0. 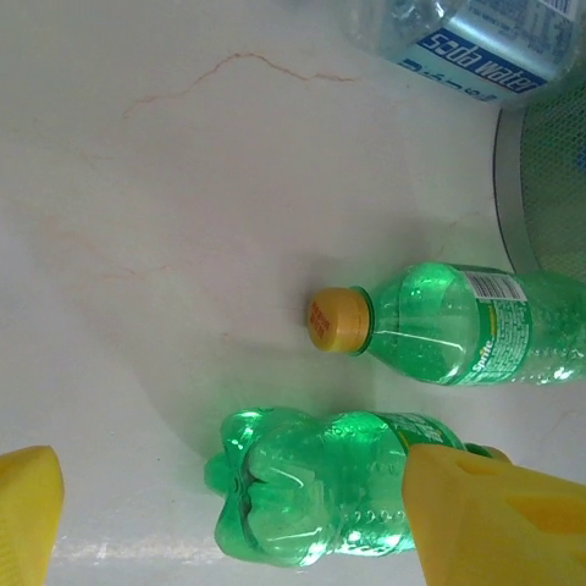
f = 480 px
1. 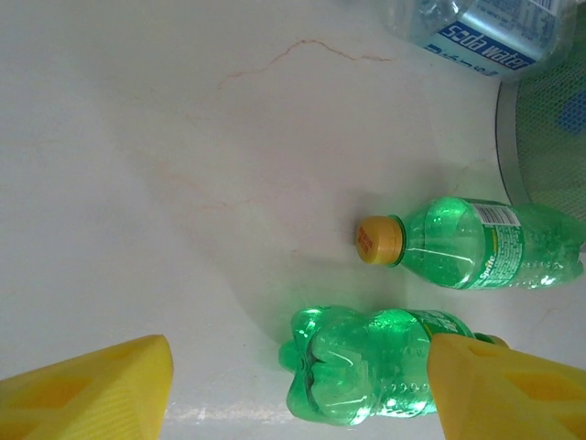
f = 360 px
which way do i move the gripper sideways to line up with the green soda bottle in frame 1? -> Right
